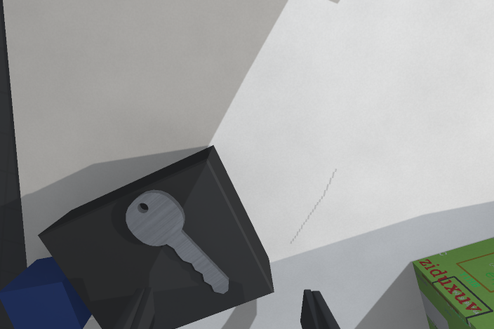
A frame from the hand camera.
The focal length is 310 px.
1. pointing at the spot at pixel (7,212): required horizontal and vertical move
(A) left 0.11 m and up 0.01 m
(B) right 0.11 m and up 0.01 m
(A) left 0.11 m and up 0.01 m
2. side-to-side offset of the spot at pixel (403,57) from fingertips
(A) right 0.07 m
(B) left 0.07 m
(A) right 0.07 m
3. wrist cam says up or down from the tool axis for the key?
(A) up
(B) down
(A) up
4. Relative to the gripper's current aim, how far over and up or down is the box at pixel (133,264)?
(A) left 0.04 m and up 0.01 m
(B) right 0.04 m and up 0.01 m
(A) left 0.04 m and up 0.01 m
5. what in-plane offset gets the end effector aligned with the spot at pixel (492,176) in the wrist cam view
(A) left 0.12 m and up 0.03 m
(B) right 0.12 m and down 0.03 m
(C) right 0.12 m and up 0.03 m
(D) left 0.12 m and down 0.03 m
(C) right 0.12 m and up 0.03 m
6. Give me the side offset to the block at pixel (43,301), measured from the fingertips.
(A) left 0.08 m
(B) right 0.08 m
(A) left 0.08 m
